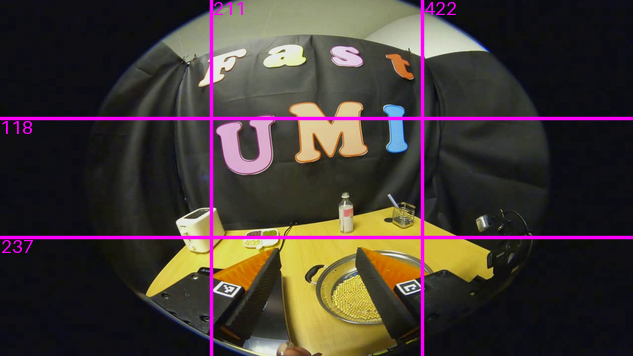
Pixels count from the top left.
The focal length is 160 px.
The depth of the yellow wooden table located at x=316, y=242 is 22 in.
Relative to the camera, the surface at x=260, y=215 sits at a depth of 30 in.
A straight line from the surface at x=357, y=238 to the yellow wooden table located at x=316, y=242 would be 6 in long.
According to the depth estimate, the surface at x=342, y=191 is 29 in from the camera.
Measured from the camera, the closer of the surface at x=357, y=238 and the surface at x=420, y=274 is the surface at x=420, y=274.
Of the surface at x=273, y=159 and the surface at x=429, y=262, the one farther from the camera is the surface at x=273, y=159.
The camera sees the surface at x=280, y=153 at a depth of 27 in.
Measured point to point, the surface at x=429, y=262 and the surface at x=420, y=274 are 16 in apart.
